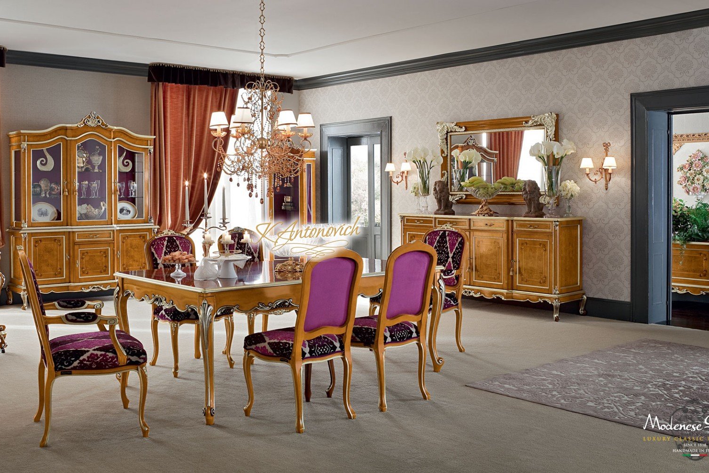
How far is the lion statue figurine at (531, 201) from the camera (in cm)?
719.1
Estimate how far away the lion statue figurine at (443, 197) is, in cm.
808.6
